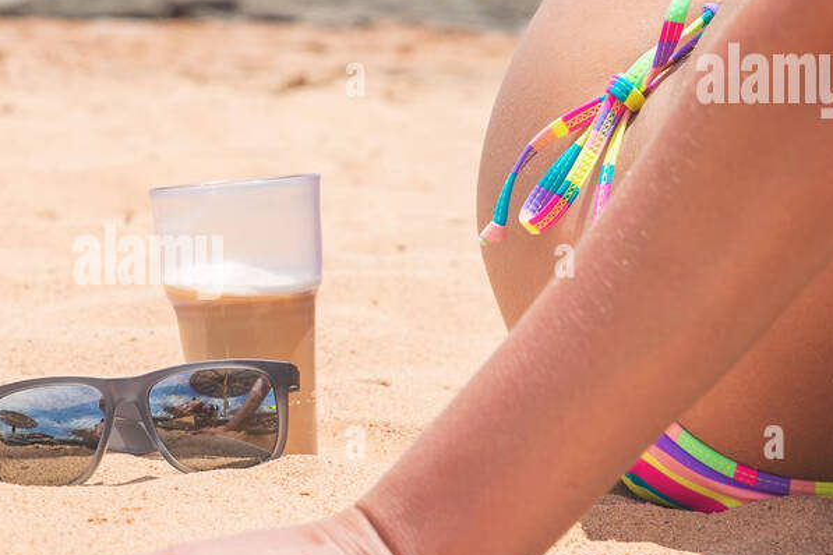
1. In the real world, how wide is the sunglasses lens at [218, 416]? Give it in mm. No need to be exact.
59 millimetres
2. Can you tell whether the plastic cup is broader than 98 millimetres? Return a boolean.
false
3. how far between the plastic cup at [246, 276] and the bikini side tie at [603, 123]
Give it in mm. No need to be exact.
169 millimetres
